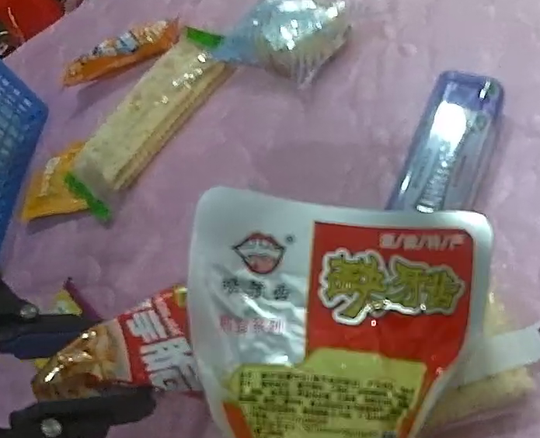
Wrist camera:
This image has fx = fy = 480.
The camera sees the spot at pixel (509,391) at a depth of 13.2 centimetres.
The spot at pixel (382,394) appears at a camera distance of 10.5 centimetres.
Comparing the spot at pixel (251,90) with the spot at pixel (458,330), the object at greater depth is the spot at pixel (251,90).
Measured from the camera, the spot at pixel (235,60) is 27.7 centimetres away.
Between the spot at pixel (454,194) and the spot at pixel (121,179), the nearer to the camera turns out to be the spot at pixel (454,194).
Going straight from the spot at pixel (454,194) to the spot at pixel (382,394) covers 9.1 centimetres.
